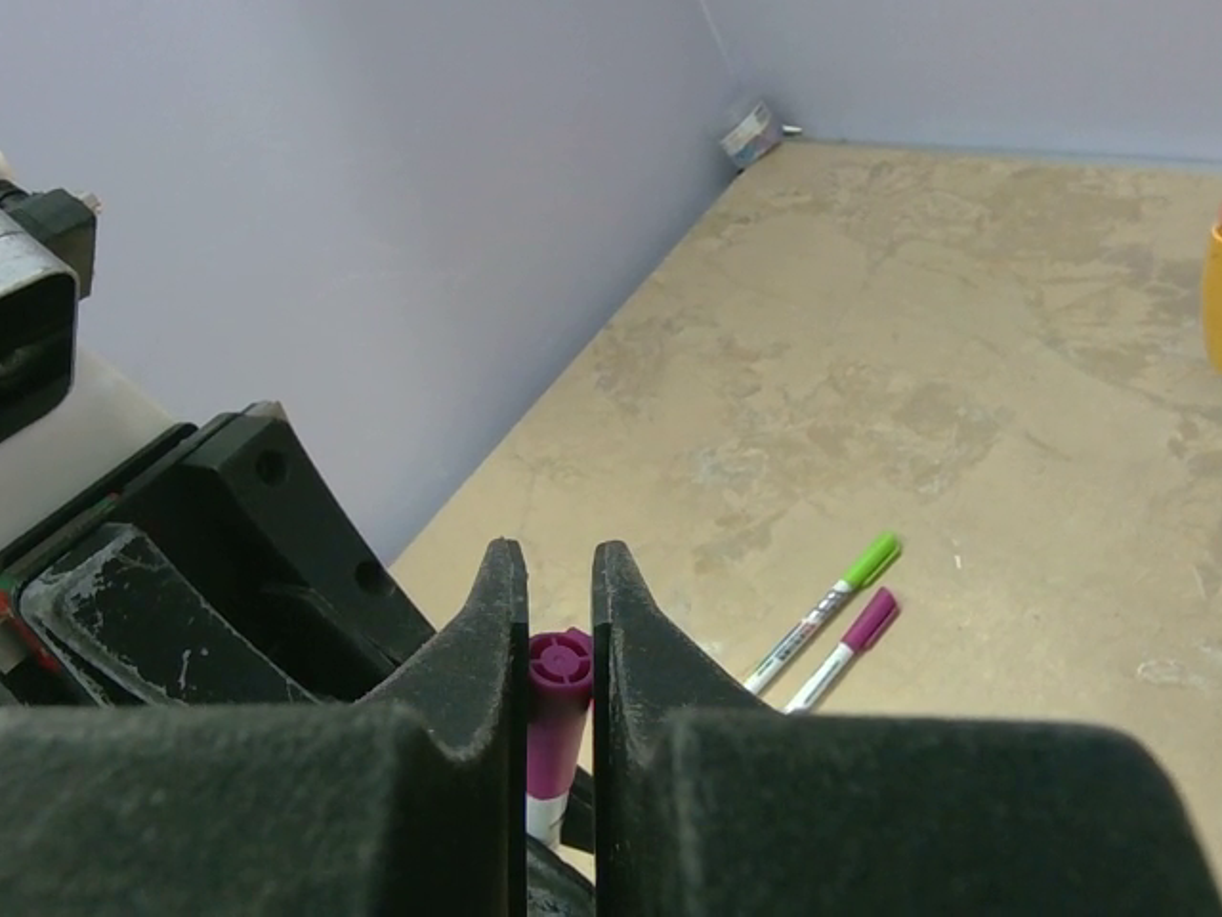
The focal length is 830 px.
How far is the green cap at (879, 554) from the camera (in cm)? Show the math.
Actual span ≈ 4.0 cm
Edges: (851, 583), (897, 537)
Apparent span = √((897 - 851)² + (583 - 537)²) = 65 px
Distance = focal length × actual span / apparent span = 830 × 4.0 / 65 = 51.1 cm
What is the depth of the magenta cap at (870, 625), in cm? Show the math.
Actual span ≈ 4.0 cm
Edges: (852, 650), (893, 595)
Apparent span = √((893 - 852)² + (650 - 595)²) = 69 px
Distance = focal length × actual span / apparent span = 830 × 4.0 / 69 = 48.1 cm
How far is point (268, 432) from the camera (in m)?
0.17
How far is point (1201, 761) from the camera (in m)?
0.37
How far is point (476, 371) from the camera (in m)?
0.79
